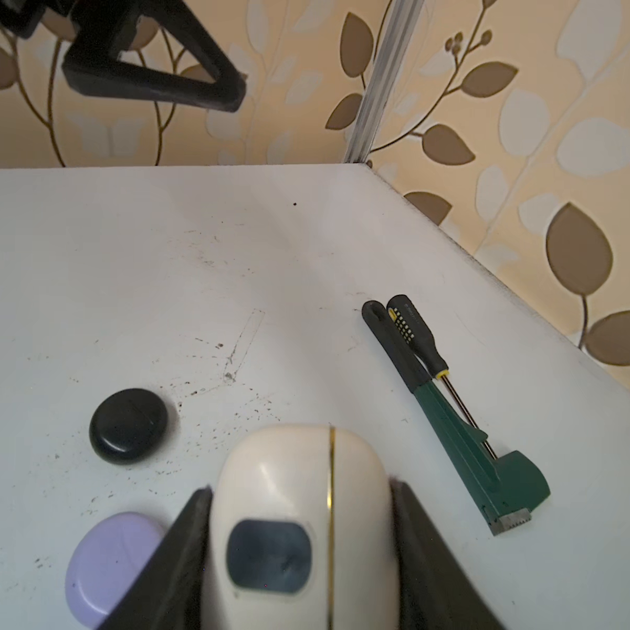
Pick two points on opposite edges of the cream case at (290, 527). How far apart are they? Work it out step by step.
Real size ≈ 4.1 cm
Edge pixels: (209, 527), (392, 527)
Size in the image = 392 − 209 = 183 px
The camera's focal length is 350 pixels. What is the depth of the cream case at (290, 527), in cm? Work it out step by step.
Distance = focal length × real size ÷ size in the image = 350 × 4.1 ÷ 183 = 7.8 cm
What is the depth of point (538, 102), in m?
0.47
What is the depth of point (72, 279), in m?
0.34
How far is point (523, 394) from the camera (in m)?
0.38
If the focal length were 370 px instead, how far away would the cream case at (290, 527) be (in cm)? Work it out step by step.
Distance = focal length × real size ÷ size in the image = 370 × 4.1 ÷ 183 = 8.3 cm
